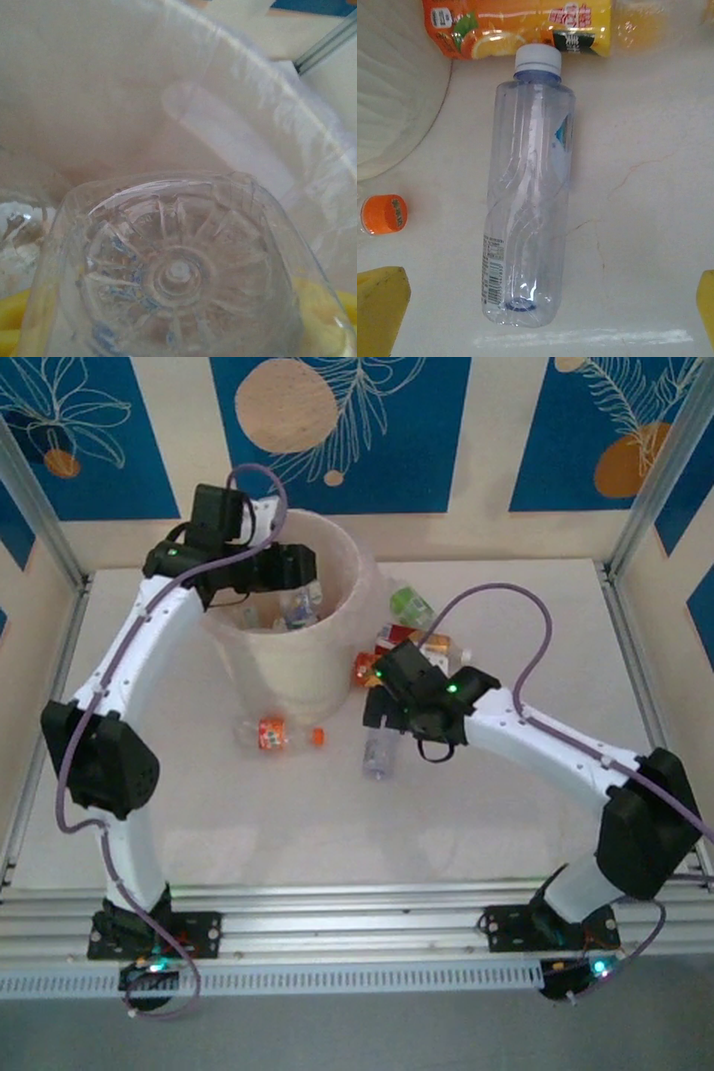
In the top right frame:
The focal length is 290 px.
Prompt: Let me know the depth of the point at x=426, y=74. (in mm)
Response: 213

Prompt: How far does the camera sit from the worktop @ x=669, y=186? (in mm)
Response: 205

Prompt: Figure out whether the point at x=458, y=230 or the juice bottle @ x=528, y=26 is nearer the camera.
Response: juice bottle @ x=528, y=26

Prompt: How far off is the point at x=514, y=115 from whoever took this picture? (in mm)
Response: 189

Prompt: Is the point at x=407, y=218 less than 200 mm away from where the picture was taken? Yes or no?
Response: No

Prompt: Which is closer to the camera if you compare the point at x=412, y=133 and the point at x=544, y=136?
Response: point at x=544, y=136

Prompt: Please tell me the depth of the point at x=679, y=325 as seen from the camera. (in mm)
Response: 200

